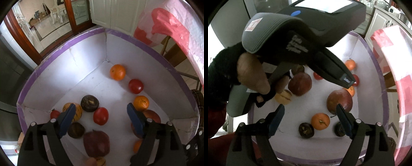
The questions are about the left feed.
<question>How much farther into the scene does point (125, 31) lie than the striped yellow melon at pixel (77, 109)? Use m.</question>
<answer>0.583</answer>
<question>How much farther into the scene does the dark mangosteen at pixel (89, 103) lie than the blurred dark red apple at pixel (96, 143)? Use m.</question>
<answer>0.050</answer>
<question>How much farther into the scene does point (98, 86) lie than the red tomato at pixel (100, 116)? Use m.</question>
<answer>0.048</answer>
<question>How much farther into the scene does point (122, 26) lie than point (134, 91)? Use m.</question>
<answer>0.521</answer>
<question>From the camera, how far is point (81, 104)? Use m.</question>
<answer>0.166</answer>
